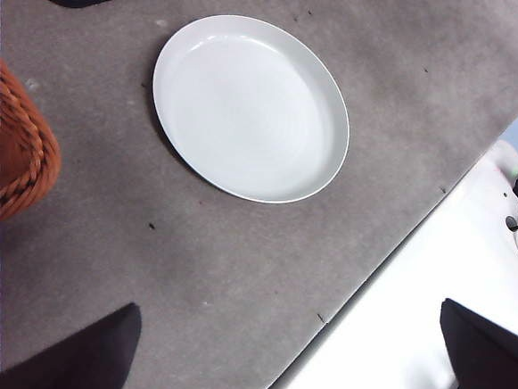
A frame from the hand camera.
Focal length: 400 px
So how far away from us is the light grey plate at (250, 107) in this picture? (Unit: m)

0.378 metres

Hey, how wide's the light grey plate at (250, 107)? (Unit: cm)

18.7 centimetres

